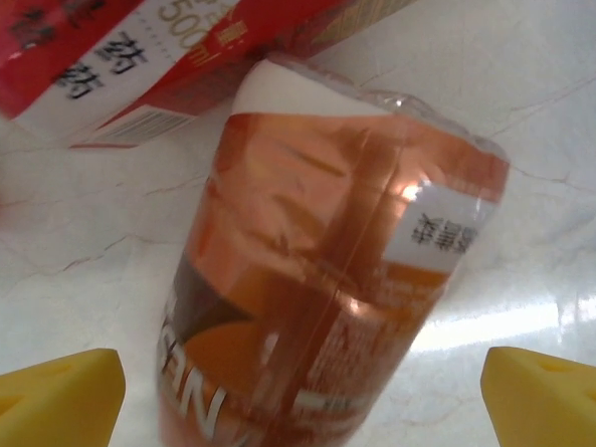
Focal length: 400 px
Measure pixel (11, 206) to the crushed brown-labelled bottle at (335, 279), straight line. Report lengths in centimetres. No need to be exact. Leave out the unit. 13
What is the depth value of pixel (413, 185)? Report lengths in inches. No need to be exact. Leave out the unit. 2
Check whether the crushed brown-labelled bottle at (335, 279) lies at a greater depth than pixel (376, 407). No
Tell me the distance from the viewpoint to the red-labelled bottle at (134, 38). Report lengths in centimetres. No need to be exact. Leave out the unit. 6
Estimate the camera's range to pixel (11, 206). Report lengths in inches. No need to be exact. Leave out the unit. 5
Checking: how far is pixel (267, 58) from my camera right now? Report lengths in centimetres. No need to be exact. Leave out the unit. 7
